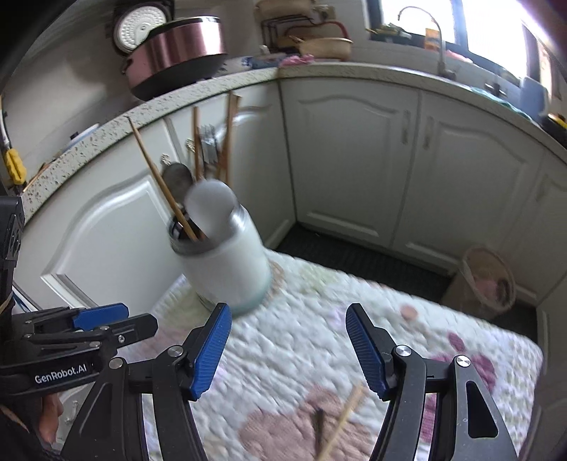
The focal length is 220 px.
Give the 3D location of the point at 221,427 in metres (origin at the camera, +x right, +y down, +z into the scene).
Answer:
(-0.068, 0.186, 0.169)

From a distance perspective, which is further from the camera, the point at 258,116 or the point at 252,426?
the point at 258,116

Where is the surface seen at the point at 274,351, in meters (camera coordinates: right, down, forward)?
(-0.013, 0.112, 0.228)

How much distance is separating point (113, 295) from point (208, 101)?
0.484 m

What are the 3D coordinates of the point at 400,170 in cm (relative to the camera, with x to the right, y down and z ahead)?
(37.6, -26.4, 60.9)

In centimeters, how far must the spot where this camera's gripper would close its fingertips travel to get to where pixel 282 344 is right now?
12.4

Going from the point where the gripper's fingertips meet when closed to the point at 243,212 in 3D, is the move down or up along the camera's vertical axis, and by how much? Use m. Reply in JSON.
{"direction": "up", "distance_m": 0.076}

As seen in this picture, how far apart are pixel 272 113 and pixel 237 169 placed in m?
0.242

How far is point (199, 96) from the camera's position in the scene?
358 millimetres

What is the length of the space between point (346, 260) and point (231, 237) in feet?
2.626

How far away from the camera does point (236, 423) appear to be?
0.172 meters

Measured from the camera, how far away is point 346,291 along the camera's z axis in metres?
0.264

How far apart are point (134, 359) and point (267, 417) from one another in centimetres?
19.7

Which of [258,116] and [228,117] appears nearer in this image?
[228,117]

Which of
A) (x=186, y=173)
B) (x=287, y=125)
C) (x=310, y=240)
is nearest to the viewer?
(x=186, y=173)

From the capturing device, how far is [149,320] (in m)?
0.135

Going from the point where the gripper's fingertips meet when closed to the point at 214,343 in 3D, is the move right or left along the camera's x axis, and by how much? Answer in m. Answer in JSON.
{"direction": "left", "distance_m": 0.032}

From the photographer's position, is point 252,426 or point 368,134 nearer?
point 252,426

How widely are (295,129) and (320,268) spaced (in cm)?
61.1

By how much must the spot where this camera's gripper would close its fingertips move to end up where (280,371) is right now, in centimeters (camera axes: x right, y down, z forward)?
(-0.7, 9.2, 8.2)

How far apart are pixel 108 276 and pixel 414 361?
48.8 cm

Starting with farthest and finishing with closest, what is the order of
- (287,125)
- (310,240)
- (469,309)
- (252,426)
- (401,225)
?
(310,240) > (401,225) > (287,125) > (469,309) > (252,426)

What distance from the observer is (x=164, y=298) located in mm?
291

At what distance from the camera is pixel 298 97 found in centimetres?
59.4

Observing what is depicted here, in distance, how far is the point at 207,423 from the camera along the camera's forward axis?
0.563ft

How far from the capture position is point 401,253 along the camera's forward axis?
2.772 feet

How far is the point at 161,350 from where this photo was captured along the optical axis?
0.233m
